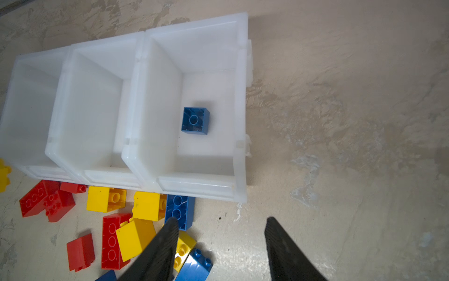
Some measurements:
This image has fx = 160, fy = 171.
> Across the image, toward the blue lego at 195,116, which way does the red lego at 80,247 need to go? Left or right?
a. left
b. right
b
> Is the yellow lego at 106,199 on the right-hand or left-hand side of the blue lego at 195,116 in this picture?
a. right
b. left
b
> Relative to where the yellow lego at 106,199 is in the frame, is the blue lego at 195,116 up or down?
a. down
b. up
b
> In this photo, which way must the red lego at 80,247 travel vertically to reach the yellow lego at 106,199: up or down?
a. down
b. up
b
